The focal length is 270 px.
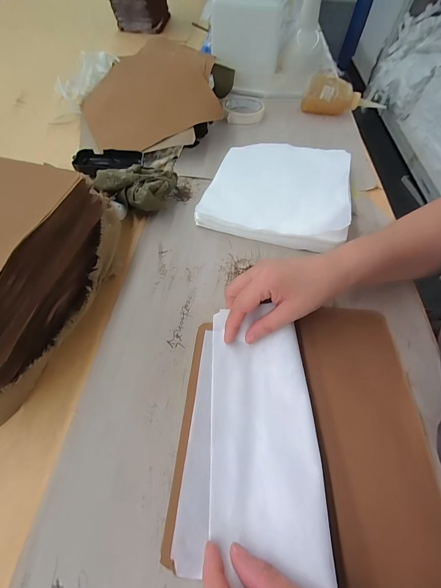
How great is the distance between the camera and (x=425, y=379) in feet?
0.902

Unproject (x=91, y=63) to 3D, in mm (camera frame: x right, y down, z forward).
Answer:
(-270, -481, 557)

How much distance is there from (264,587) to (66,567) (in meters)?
0.144

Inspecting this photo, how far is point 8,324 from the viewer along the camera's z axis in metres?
0.230

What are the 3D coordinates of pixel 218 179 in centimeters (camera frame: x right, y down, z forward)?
(-0.3, -18.5, 43.1)

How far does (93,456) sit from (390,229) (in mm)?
380

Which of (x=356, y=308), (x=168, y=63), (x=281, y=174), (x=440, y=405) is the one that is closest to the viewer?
(x=440, y=405)

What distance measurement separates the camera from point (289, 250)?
374mm

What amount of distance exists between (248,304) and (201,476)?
15.7 centimetres

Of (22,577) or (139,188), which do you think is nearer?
(22,577)

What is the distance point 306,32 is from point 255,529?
863mm

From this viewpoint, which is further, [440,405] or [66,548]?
[440,405]

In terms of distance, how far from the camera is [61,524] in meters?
0.210

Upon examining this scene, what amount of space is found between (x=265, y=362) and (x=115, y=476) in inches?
6.60

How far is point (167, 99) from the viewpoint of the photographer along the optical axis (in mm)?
615

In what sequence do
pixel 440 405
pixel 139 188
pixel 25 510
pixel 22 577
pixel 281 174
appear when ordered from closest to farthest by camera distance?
pixel 22 577, pixel 25 510, pixel 440 405, pixel 139 188, pixel 281 174

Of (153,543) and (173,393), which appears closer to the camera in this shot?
(153,543)

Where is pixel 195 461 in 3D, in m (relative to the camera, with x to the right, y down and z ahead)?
(-0.022, 0.148, 0.235)

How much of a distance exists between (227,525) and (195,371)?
0.413 ft

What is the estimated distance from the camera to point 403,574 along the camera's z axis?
200 mm

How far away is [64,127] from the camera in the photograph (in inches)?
21.32

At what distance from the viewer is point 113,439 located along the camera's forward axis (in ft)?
0.801

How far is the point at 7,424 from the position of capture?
0.243 meters
